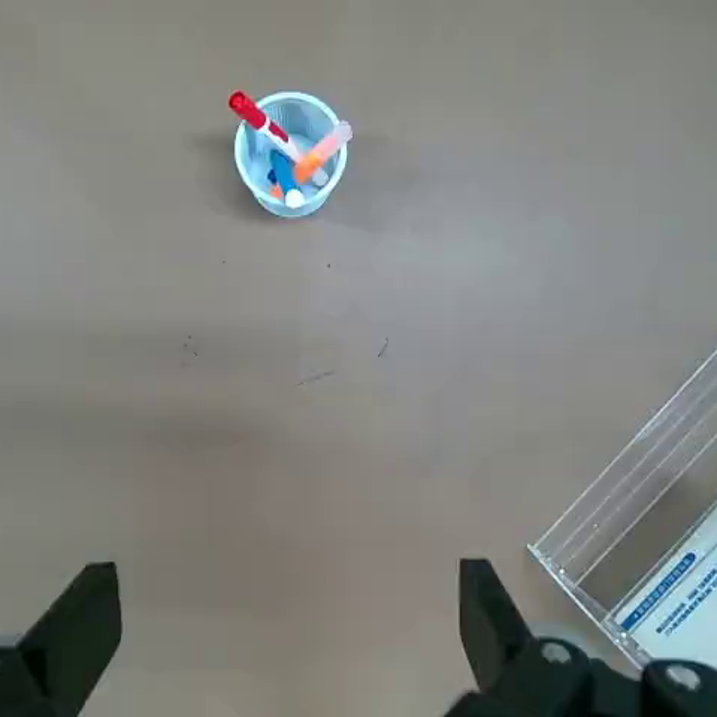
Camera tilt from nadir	8 degrees
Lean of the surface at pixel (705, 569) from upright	12 degrees
